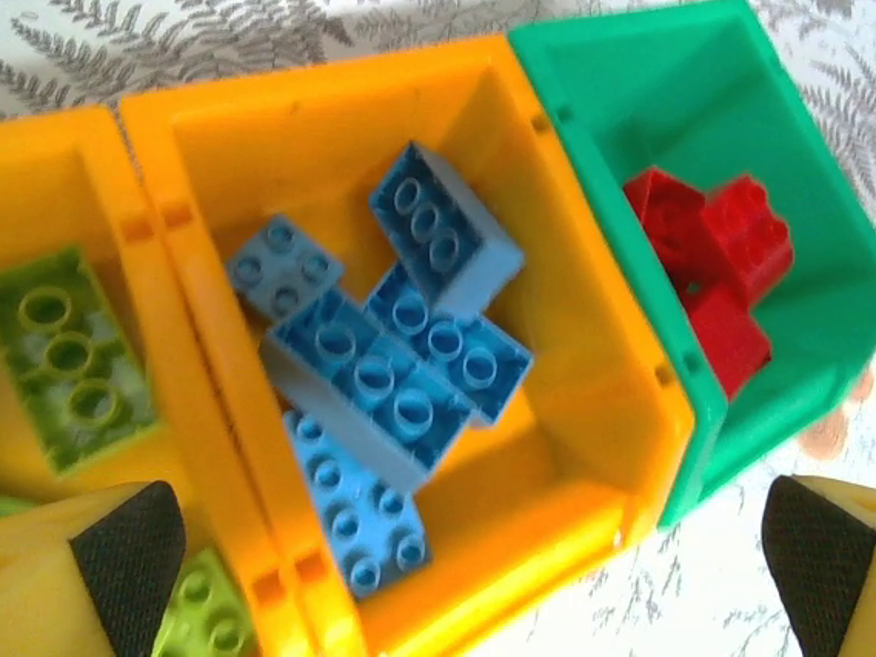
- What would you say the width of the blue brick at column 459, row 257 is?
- Approximately 0.035 m
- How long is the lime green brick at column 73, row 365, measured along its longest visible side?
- Approximately 0.062 m
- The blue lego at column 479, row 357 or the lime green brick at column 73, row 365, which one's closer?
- The lime green brick
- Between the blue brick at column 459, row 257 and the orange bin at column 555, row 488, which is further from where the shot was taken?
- The orange bin
